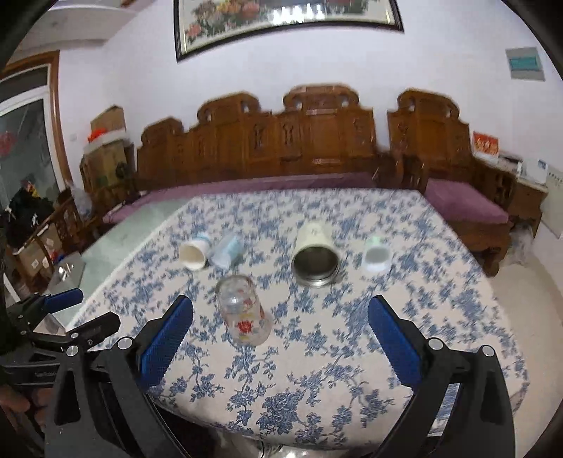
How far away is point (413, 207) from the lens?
2.114 ft

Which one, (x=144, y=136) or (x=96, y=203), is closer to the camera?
(x=96, y=203)

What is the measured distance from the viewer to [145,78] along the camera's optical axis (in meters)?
1.350

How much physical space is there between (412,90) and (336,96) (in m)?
0.578

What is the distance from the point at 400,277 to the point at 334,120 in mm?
1255

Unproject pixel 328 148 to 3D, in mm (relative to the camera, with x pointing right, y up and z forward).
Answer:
(327, 600, 1359)

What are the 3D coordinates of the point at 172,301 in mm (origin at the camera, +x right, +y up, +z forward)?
(-227, -134, 404)

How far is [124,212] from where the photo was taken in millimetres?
1337

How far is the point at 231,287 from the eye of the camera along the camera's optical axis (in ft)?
0.936

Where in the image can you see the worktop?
(405,313)

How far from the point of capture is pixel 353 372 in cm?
24.6

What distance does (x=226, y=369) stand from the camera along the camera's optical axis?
272 millimetres

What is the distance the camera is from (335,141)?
1.331m

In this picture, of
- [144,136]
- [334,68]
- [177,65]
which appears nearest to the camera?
[334,68]

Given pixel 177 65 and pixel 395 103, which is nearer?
pixel 395 103

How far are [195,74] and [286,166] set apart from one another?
1131mm

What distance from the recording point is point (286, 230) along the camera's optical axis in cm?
60.2

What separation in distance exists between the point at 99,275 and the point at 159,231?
0.924ft
